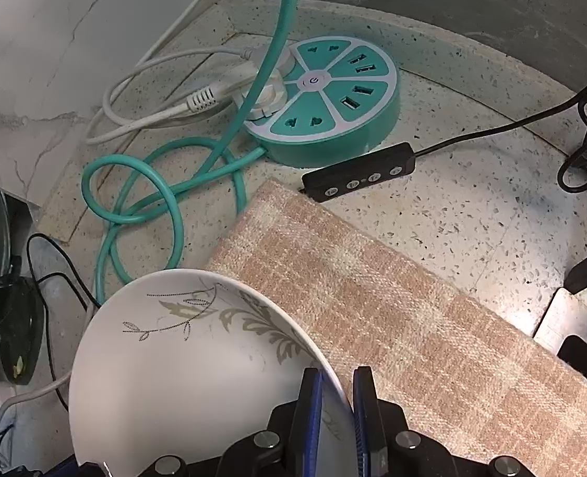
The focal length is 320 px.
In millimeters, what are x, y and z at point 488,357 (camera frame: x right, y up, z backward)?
(88, -51, -118)

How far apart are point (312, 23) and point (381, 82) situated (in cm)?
10.7

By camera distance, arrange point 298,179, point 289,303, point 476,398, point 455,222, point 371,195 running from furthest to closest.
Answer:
point 298,179
point 371,195
point 455,222
point 289,303
point 476,398

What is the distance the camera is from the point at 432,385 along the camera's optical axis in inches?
4.83

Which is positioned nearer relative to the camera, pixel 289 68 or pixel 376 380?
pixel 376 380

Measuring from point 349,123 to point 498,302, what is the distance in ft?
0.45

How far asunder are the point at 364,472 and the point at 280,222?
125 millimetres

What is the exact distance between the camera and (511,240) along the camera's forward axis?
0.16m

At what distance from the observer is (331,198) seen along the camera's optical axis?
0.20 metres

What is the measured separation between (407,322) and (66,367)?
30.8cm

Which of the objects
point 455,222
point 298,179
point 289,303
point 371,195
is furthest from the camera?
point 298,179

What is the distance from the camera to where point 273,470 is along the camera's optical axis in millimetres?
65

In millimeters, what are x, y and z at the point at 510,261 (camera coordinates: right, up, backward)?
(126, -9, -158)

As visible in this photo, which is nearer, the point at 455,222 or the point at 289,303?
the point at 289,303

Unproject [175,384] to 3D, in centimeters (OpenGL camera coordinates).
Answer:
(-7.2, -8.1, -16.5)

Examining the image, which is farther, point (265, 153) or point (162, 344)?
point (265, 153)

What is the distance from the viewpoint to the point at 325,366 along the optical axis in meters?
0.11

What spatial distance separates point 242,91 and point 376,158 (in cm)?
9.4

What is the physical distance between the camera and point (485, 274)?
160 millimetres

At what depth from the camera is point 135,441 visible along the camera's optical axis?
157 mm

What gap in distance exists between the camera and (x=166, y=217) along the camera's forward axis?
0.24 metres

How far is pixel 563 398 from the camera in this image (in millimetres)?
98

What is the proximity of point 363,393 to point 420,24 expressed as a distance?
23.5 centimetres
